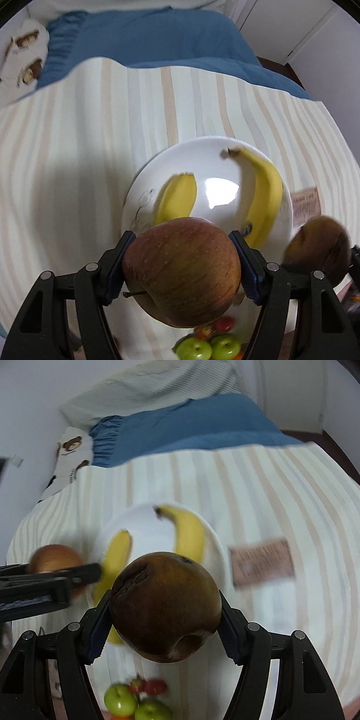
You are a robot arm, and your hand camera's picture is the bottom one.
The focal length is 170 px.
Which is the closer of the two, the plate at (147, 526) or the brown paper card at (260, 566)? brown paper card
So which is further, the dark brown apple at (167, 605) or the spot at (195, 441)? spot at (195, 441)
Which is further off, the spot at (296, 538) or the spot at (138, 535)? spot at (138, 535)
